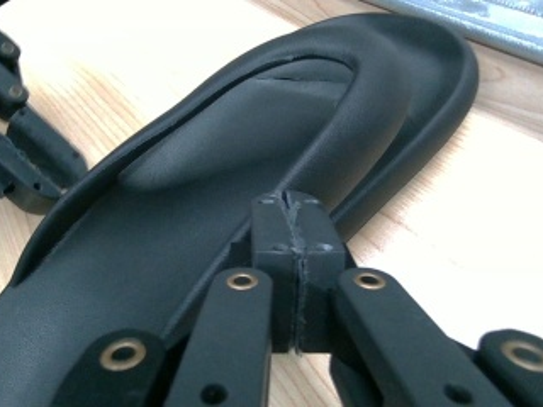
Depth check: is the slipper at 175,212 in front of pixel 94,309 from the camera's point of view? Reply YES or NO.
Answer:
NO
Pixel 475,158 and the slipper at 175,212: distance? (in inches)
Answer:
5
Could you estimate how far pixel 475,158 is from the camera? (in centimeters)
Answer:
17
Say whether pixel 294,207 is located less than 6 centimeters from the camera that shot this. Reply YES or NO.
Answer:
NO
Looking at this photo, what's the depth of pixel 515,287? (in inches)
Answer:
5
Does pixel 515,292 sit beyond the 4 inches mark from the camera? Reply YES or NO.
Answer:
YES
